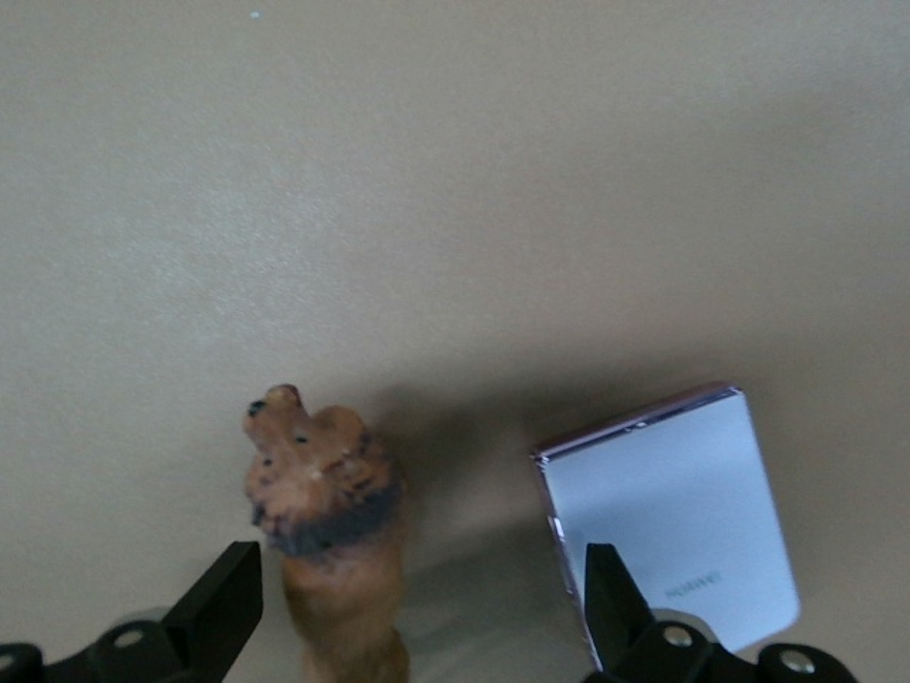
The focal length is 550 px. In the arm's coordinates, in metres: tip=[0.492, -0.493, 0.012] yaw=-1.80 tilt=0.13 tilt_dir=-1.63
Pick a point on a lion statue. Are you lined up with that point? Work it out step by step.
Lion statue: at (330, 547)
Spot straight below the gripper: (421, 531)
Error right in the image ~ -0.023 m
Error up in the image ~ 0.019 m (measured in the arm's xy plane; from this camera angle, the point appears below the landing spot)
Image right, in the arm's axes = (cos(yaw), sin(yaw)) = (cos(-1.80), sin(-1.80)) = (-0.227, -0.974)
Image up, in the arm's axes = (-sin(yaw), cos(yaw)) = (0.974, -0.227)
Move = error right * image right + error up * image up = -0.023 * (-0.227, -0.974) + 0.019 * (0.974, -0.227) = (0.024, 0.018) m
Target = tip + move = (0.492, -0.493) + (0.024, 0.018) = (0.516, -0.475) m
Distance to move = sqrt(0.024**2 + 0.018**2) = 0.030 m
Lined up (within 0.02 m)? 0.030 >= 0.02, so no
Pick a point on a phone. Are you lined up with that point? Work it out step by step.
Phone: at (680, 517)
Spot straight below the gripper: (421, 531)
Error right in the image ~ 0.084 m
Error up in the image ~ 0.004 m
Image right, in the arm's axes = (cos(yaw), sin(yaw)) = (cos(-1.80), sin(-1.80)) = (-0.227, -0.974)
Image up, in the arm's axes = (-sin(yaw), cos(yaw)) = (0.974, -0.227)
Move = error right * image right + error up * image up = 0.084 * (-0.227, -0.974) + 0.004 * (0.974, -0.227) = (-0.015, -0.083) m
Target = tip + move = (0.492, -0.493) + (-0.015, -0.083) = (0.477, -0.576) m
Distance to move = sqrt((-0.015)**2 + (-0.083)**2) = 0.084 m
Lined up (within 0.02 m)? 0.084 >= 0.02, so no
